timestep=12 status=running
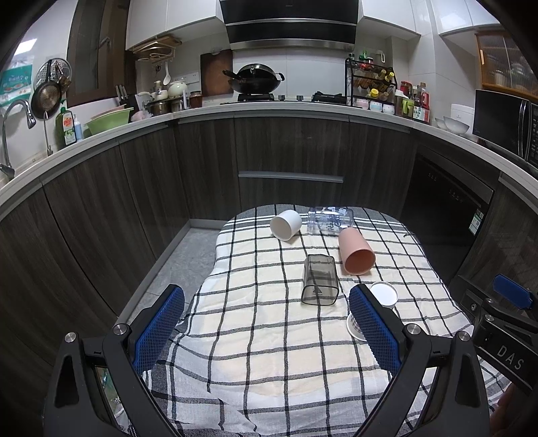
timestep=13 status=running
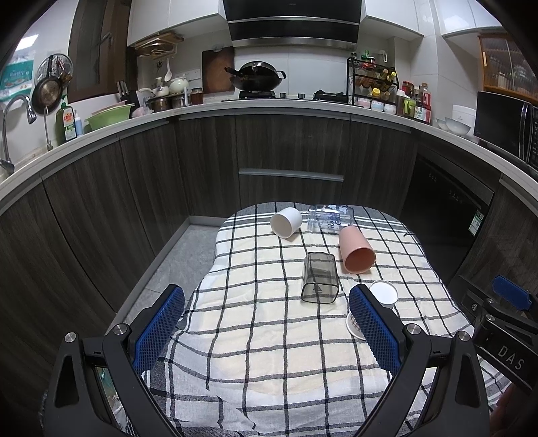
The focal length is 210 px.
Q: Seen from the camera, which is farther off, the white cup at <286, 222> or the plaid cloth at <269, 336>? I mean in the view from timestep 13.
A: The white cup is farther.
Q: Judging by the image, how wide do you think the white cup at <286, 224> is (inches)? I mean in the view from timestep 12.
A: Somewhere near 3.4 inches.
